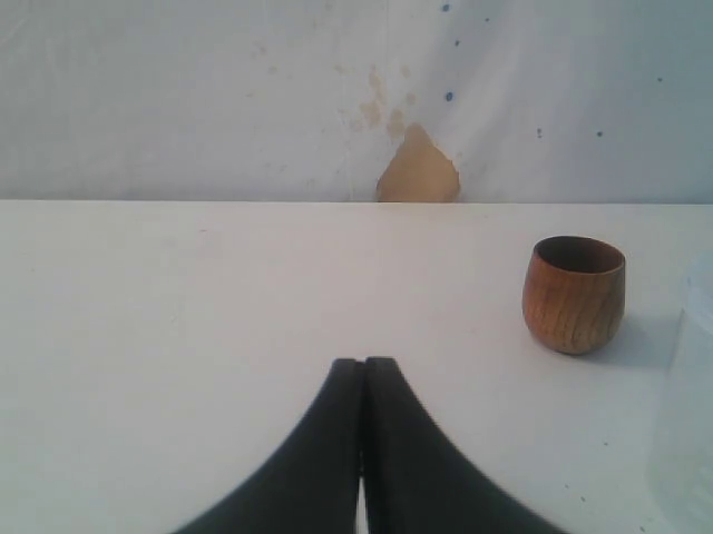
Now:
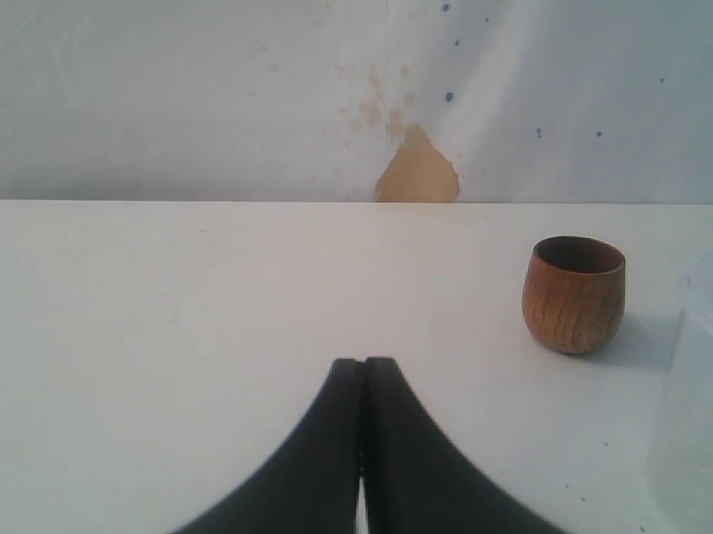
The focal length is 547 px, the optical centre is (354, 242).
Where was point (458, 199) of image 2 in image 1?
[458, 198]
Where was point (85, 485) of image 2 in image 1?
[86, 486]
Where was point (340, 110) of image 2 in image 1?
[340, 110]
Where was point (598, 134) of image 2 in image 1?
[599, 134]
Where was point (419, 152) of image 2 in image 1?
[419, 153]
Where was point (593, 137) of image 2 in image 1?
[593, 137]
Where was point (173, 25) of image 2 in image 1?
[173, 25]
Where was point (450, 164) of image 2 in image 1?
[450, 164]
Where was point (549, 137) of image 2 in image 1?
[550, 137]
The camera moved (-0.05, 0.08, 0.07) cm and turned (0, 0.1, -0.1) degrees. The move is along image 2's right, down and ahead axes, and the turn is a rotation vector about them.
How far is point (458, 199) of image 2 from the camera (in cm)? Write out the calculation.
Same point in image 1: (458, 198)
Lens distortion: small
With the camera's turn undone = (458, 198) rotated by (0, -0.1, 0.1) degrees = (457, 198)
Shift in x = 457 - 458 = -1 px, too small to triangulate
Depth by eye ≈ 77.8 cm
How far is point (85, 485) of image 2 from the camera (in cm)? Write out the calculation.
Same point in image 1: (86, 486)
Lens distortion: small
With the camera's turn undone = (86, 486) rotated by (0, -0.1, 0.1) degrees = (84, 486)
Shift in x = 84 - 85 = -1 px, too small to triangulate
Depth by eye ≈ 33.0 cm
